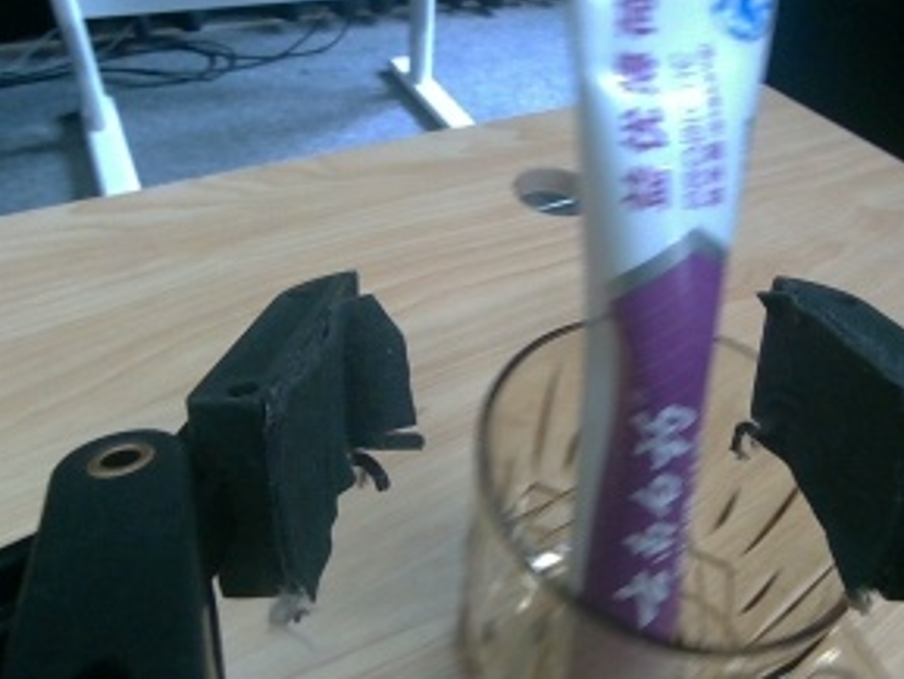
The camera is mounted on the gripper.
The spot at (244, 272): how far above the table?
0.0 centimetres
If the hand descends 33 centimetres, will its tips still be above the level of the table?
no
